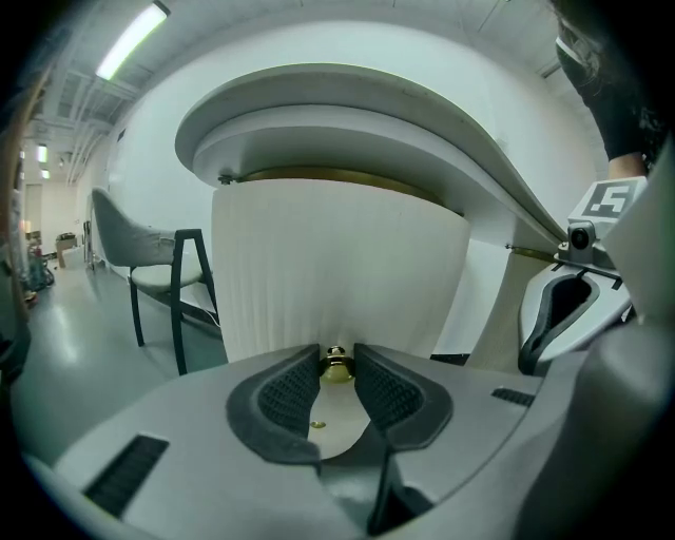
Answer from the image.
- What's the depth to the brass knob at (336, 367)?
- 9.9 centimeters.
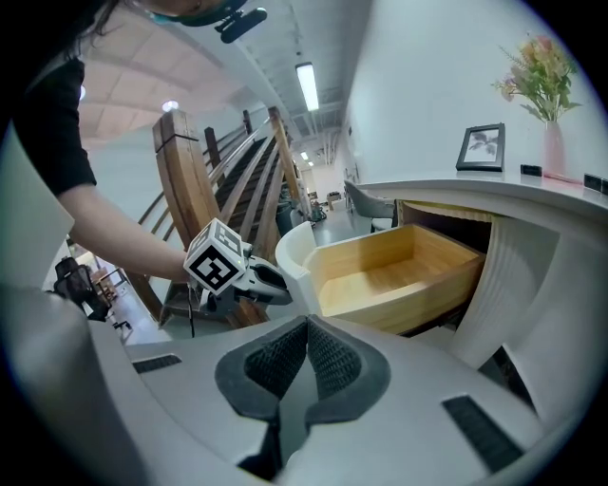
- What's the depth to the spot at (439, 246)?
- 25.1 centimeters.
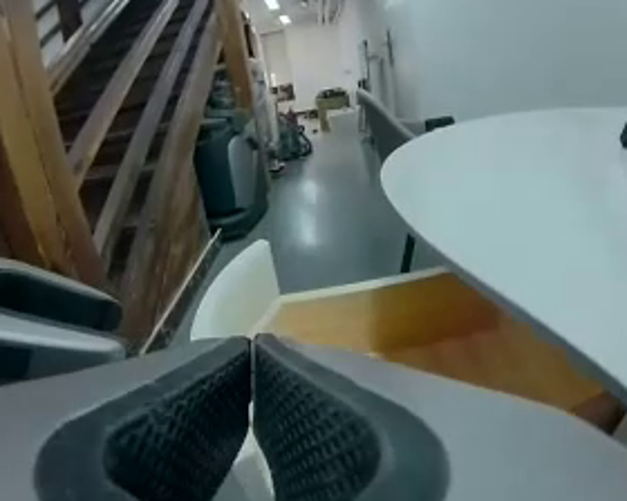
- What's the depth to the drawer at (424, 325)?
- 42.7 centimeters.
